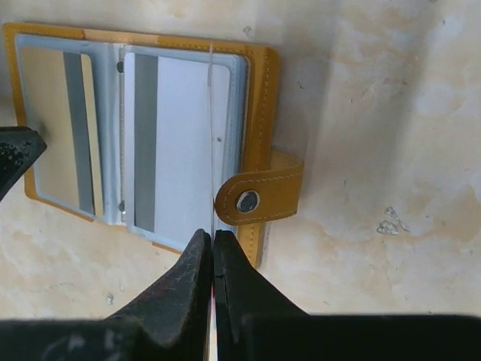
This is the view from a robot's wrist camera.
Quick check: width of the card holder at pixel [147, 105] (inches)?

3.8 inches

Give me the range from the camera to the card holder at pixel [147, 105]. I need it in inches.

7.6 inches

